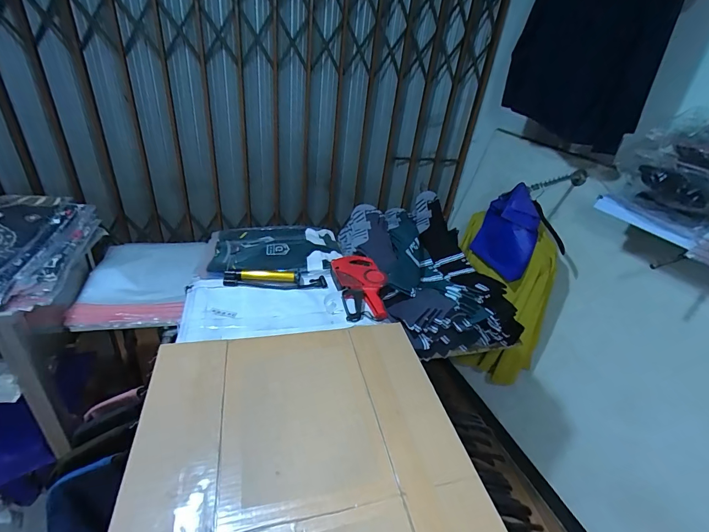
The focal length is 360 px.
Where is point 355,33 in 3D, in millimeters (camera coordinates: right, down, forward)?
(4, -1130, 1768)

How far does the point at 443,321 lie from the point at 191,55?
6.119ft

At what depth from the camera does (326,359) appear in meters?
0.720

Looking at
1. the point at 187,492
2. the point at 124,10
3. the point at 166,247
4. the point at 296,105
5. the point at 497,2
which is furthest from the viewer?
the point at 296,105

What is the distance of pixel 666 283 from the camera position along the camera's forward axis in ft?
3.967

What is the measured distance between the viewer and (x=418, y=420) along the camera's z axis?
63.1 cm

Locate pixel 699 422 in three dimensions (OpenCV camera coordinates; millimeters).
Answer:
(1145, 517, 1203)

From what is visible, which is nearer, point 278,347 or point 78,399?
point 278,347

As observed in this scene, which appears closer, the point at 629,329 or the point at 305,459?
the point at 305,459

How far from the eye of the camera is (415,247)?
1.059 m

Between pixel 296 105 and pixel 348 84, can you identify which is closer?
pixel 348 84

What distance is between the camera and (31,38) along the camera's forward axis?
1466mm

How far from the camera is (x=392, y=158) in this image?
2155mm

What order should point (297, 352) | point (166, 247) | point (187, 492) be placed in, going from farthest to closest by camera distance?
point (166, 247) > point (297, 352) > point (187, 492)

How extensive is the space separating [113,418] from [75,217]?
49.8 cm

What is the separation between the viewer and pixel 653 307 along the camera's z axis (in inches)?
49.62

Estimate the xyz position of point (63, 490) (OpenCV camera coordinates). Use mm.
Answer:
(-613, 472, 764)

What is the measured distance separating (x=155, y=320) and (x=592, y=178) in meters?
1.631

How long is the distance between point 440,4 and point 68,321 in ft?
6.476

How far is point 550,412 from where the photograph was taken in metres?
1.551

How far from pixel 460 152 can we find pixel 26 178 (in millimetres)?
2235

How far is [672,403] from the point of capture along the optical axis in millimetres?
1264

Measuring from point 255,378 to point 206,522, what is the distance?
0.234 m
